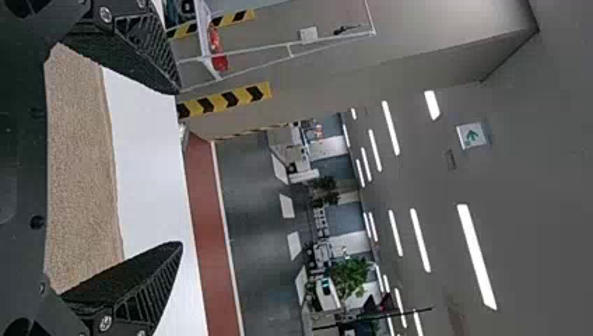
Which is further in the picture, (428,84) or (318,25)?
(428,84)

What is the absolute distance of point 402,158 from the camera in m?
6.318

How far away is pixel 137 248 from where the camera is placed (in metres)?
0.382

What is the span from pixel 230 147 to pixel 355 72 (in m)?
2.283

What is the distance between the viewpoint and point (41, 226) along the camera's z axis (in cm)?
10.2

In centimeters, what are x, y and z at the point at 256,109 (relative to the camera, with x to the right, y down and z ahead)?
(-36.1, -46.2, 247.3)

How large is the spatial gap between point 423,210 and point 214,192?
13.359 feet

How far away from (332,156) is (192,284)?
36.471 ft

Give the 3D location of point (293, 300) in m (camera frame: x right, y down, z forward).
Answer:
(-0.151, 2.497, 5.662)

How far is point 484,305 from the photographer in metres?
3.813

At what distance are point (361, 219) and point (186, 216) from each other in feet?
36.793

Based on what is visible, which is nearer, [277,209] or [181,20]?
[181,20]

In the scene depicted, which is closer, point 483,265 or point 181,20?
point 181,20

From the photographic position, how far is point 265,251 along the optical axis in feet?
14.763

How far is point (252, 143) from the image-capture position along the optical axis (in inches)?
214.01

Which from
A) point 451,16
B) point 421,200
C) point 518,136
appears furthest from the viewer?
point 421,200

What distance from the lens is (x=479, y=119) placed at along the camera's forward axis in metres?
3.058

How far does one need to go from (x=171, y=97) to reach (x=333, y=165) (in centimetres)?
1103.8

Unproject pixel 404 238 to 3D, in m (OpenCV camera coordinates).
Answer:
(2.556, 1.772, 7.462)

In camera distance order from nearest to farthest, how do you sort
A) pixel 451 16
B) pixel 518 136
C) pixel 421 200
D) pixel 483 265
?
pixel 451 16 < pixel 518 136 < pixel 483 265 < pixel 421 200

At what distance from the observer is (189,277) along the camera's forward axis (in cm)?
49.0

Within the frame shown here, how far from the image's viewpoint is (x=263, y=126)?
290.6 cm

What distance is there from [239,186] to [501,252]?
309.7 centimetres
